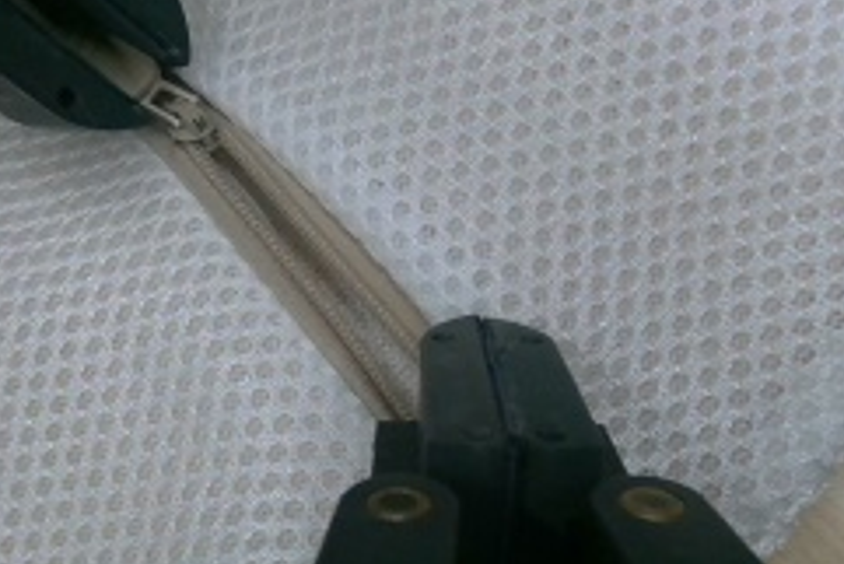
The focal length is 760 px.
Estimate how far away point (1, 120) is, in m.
0.129
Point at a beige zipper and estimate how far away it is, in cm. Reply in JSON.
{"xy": [358, 313], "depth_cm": 11.6}
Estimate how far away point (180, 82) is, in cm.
12.6
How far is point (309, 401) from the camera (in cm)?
11.4
